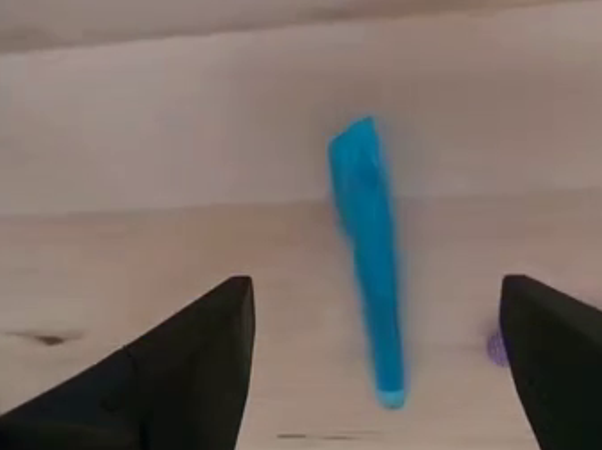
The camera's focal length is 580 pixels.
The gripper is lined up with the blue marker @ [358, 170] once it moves 0.3 centimetres to the left and 1.2 centimetres up.
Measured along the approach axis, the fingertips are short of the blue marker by 4.9 centimetres.
